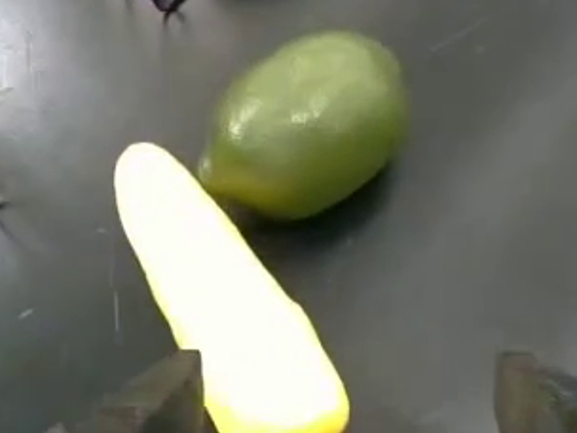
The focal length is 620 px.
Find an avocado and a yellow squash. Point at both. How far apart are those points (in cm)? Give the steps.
Avocado: pixel (306, 122), depth ≈ 18.8 cm
Yellow squash: pixel (230, 342), depth ≈ 17.3 cm
Offset in the image plane ≈ 6.9 cm
Depth offset = 18.8 - 17.3 = 1.5 cm
Total distance = sqrt(offset in the image plane^2 + depth offset^2) = sqrt(6.9^2 + 1.5^2) = 7.1 cm
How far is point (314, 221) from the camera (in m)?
0.225
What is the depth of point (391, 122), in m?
0.200
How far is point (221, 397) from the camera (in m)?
0.170
